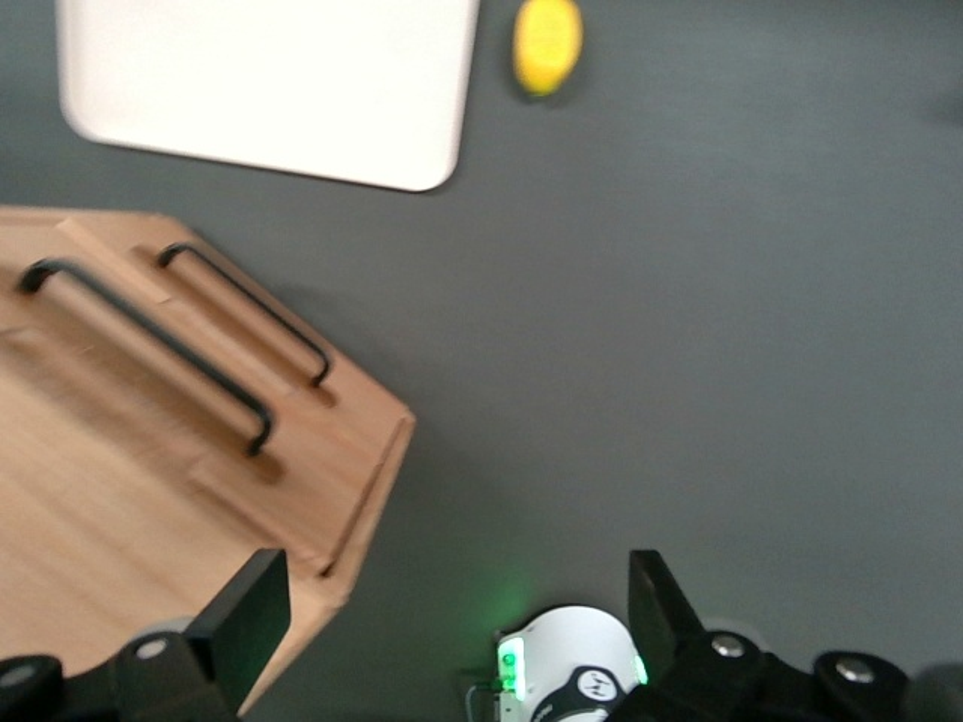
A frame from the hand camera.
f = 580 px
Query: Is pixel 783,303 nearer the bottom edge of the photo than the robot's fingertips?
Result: no
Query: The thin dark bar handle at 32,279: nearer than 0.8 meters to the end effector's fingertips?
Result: yes
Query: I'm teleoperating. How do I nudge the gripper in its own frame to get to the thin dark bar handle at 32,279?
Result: 0.256 meters left / 0.078 meters up / 0.189 meters forward
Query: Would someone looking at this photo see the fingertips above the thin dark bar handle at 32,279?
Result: no
